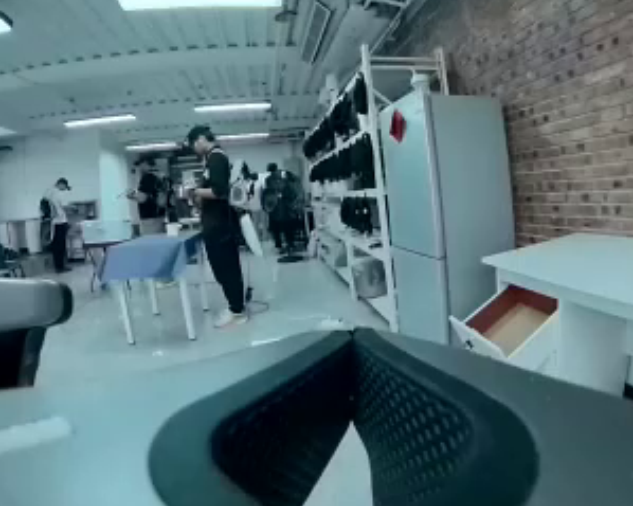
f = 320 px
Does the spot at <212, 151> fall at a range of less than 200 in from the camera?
Yes
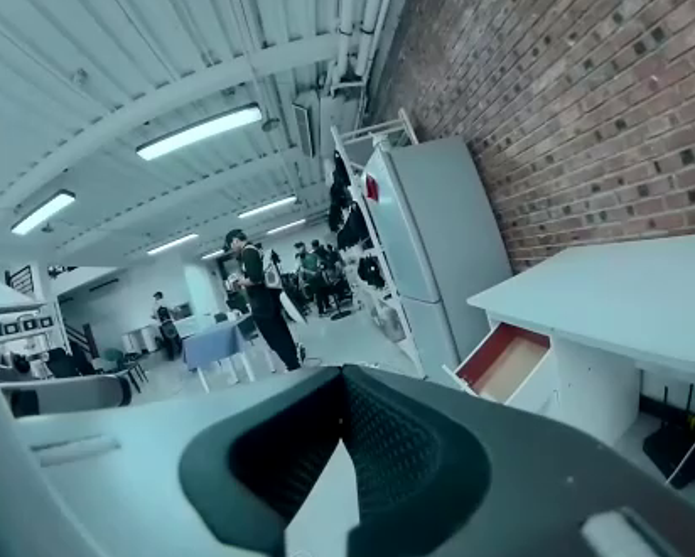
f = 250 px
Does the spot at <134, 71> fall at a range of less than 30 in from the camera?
No
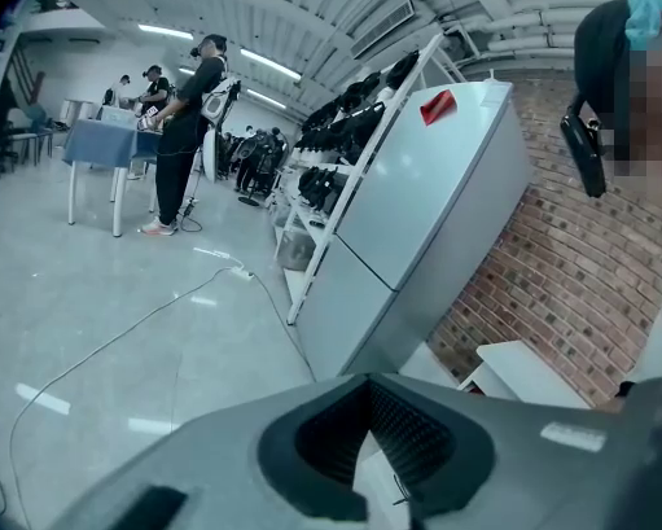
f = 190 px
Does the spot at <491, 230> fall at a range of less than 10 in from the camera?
No
